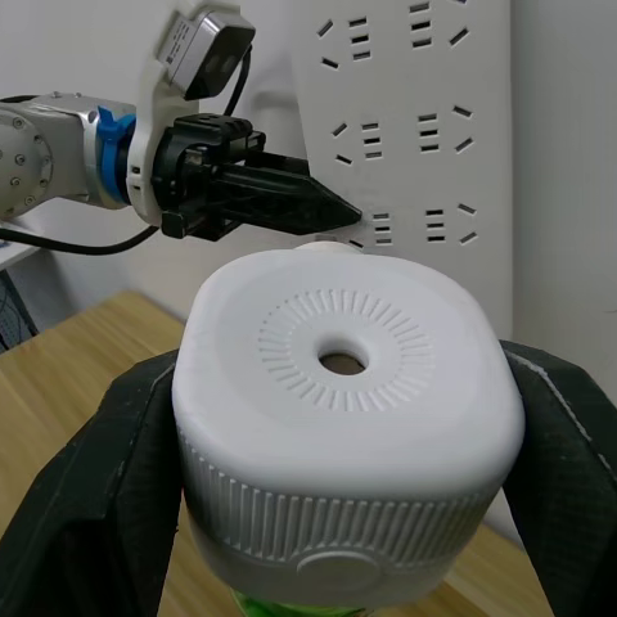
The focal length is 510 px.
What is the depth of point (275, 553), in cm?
7.1
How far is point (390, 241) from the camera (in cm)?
24.9
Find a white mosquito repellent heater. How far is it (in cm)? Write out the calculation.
Location: (350, 411)
Opposite edges: (178, 424), (522, 434)
Span in the image = sqrt((522 - 178)^2 + (434 - 424)^2) = 344 px
Actual span: about 4.9 cm
Depth = focal length * actual span / span in the image = 510 * 4.9 / 344 = 7.3 cm
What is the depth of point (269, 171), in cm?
24.1
